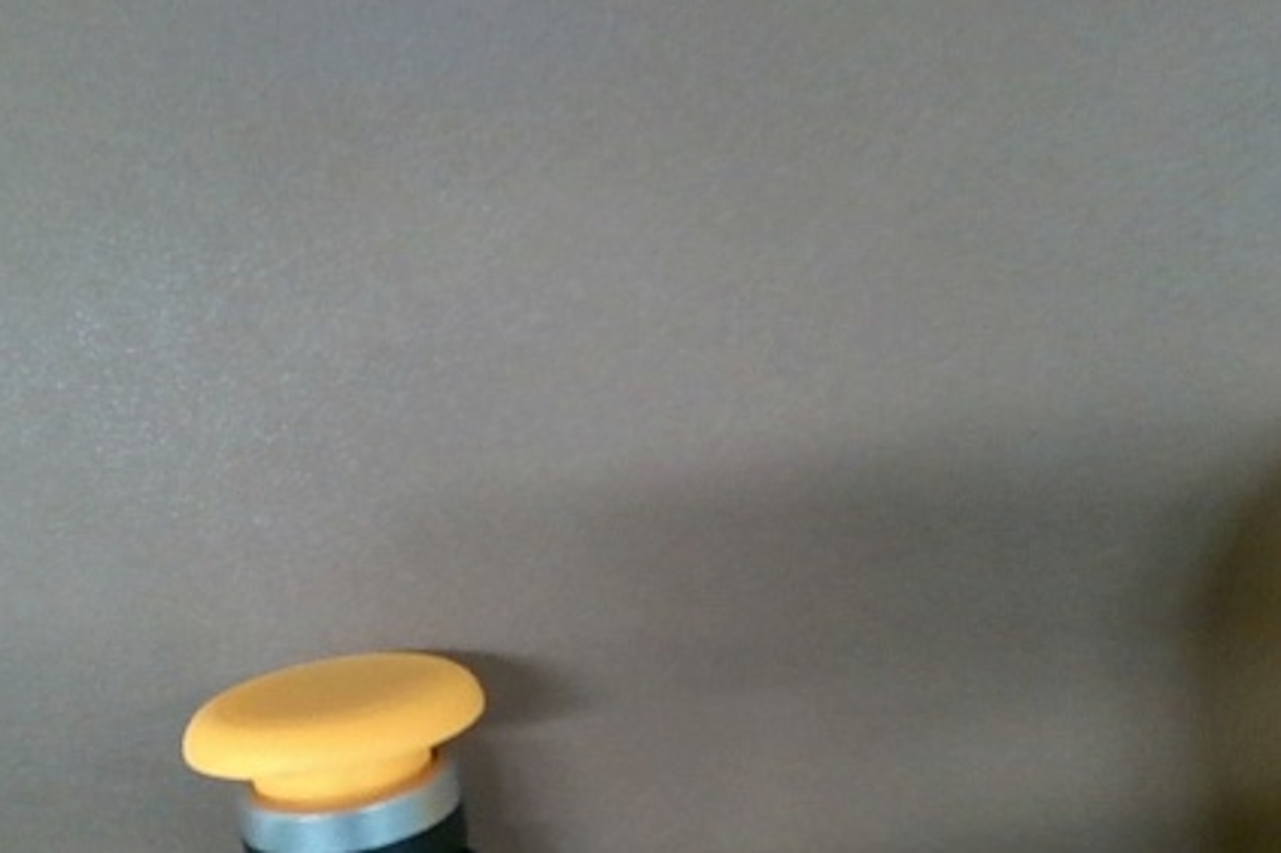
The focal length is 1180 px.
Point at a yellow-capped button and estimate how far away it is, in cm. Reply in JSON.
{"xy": [335, 733], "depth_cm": 14.4}
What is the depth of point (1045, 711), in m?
0.162
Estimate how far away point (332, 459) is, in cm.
17.1
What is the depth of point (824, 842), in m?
0.169
